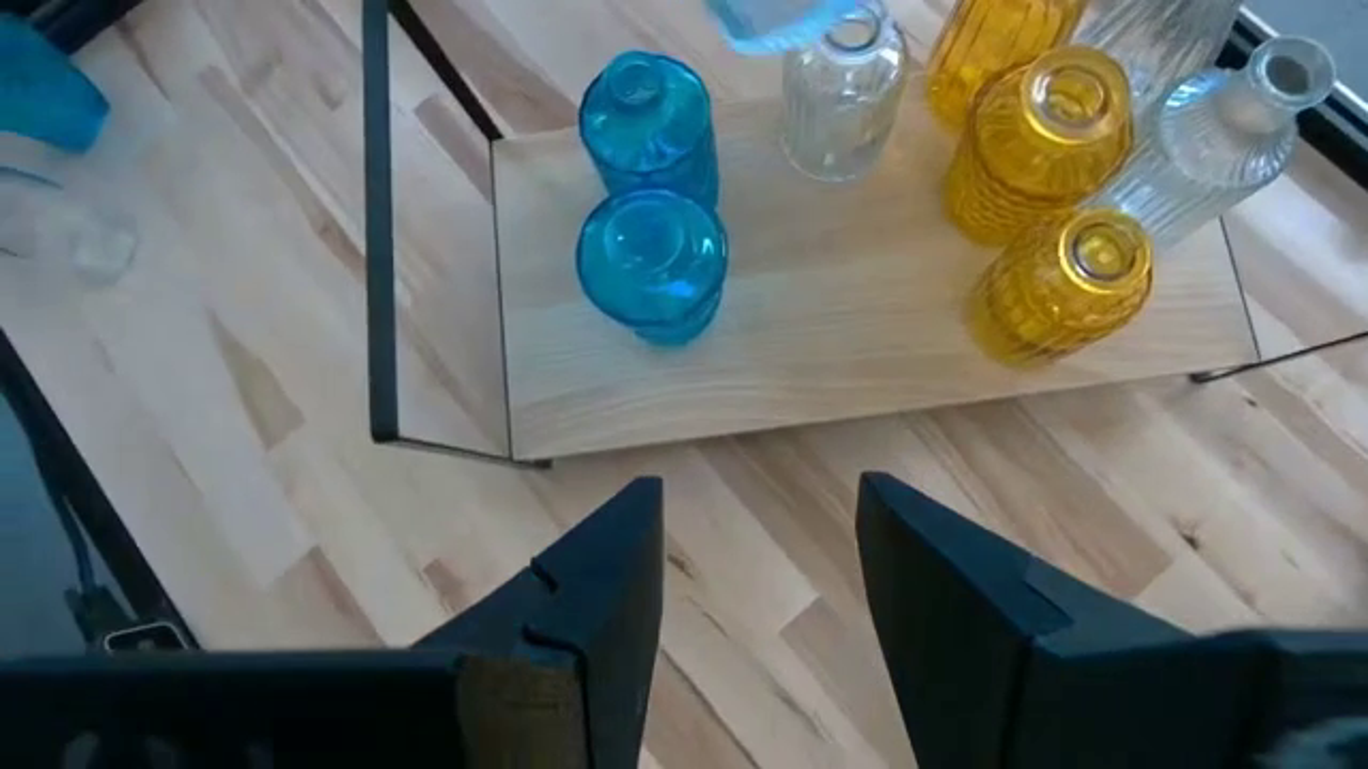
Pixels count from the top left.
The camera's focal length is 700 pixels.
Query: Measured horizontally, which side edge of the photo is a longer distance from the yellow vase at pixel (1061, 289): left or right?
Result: left
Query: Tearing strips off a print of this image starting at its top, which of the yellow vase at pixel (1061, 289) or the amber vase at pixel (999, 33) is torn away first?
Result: the amber vase
